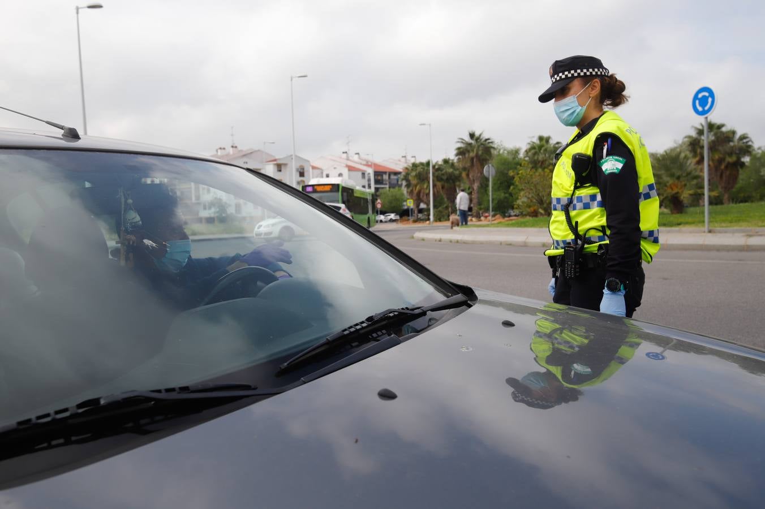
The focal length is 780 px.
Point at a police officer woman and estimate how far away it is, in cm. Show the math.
Location: (599, 193)
Edges: (588, 57), (608, 312)
Size in the image = sqrt((608 - 588)^2 + (312 - 57)^2) = 256 px
Real size ≈ 96.2 cm
Distance = focal length * real size / size in the image = 780 * 96.2 / 256 = 293.1 cm
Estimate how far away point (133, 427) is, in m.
1.610
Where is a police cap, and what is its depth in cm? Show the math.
Location: (571, 73)
Edges: (539, 95), (600, 59)
Size in the image = sqrt((600 - 539)^2 + (95 - 59)^2) = 71 px
Real size ≈ 28.0 cm
Distance = focal length * real size / size in the image = 780 * 28.0 / 71 = 307.6 cm
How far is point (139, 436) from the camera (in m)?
1.594
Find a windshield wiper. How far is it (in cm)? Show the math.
Location: (375, 327)
Edges: (280, 365), (463, 295)
Size in the image = sqrt((463 - 280)^2 + (365 - 295)^2) = 196 px
Real size ≈ 51.9 cm
Distance = focal length * real size / size in the image = 780 * 51.9 / 196 = 206.5 cm
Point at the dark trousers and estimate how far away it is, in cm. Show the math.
Location: (593, 289)
Edges: (555, 289), (642, 289)
Size in the image = 642 - 555 = 87 px
Real size ≈ 33.0 cm
Distance = focal length * real size / size in the image = 780 * 33.0 / 87 = 295.9 cm
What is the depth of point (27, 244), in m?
1.876
